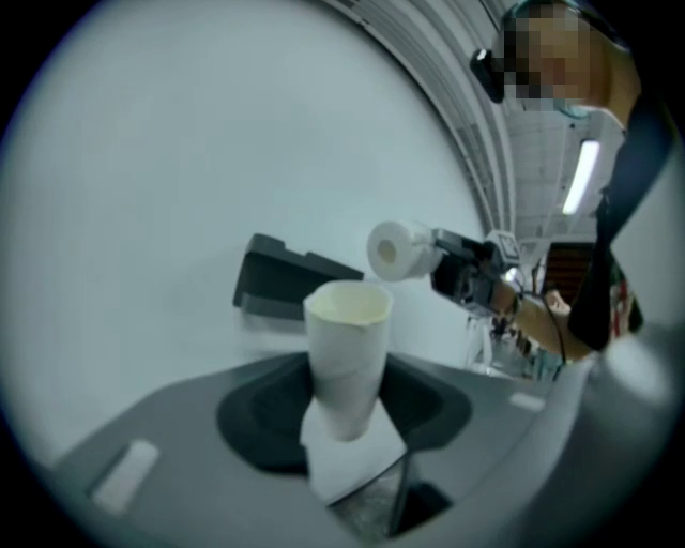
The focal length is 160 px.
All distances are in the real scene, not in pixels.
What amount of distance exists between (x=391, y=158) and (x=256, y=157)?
42.2 centimetres

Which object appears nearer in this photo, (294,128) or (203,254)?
(203,254)

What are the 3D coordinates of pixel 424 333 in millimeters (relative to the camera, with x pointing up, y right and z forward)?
(-243, 329, 597)

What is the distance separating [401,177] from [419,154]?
10.72 inches

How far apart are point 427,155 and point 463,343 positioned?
1.411m

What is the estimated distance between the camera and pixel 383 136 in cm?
43.4

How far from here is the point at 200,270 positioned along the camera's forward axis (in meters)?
0.185

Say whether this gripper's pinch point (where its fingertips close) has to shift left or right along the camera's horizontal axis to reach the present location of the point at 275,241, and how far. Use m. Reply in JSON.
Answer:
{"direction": "left", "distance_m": 0.083}

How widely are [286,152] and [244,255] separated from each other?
20.6cm

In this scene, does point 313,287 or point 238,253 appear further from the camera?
point 313,287

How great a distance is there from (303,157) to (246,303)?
285mm

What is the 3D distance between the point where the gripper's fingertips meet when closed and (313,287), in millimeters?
200

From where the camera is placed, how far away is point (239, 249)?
219 millimetres

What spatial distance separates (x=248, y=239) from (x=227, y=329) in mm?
142

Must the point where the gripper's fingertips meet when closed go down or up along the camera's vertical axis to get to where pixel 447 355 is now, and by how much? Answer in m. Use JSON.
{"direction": "down", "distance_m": 0.457}

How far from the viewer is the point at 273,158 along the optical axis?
23.9 centimetres

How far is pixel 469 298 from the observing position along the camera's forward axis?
0.246 m

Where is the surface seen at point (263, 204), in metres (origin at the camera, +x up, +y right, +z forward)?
(0.114, -0.131, 0.238)

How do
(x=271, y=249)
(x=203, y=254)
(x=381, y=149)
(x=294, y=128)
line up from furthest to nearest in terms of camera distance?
1. (x=381, y=149)
2. (x=294, y=128)
3. (x=203, y=254)
4. (x=271, y=249)

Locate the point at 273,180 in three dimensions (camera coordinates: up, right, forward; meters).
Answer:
(0.162, -0.121, 0.244)

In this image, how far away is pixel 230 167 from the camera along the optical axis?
19.8 cm

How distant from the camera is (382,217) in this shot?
0.420 meters

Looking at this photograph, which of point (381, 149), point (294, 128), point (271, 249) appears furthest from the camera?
point (381, 149)

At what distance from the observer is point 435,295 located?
2.128ft

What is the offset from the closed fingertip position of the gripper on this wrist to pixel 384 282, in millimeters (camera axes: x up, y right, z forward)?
(32, 102, 315)

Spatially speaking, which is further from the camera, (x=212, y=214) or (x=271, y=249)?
(x=212, y=214)

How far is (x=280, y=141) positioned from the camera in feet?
0.796
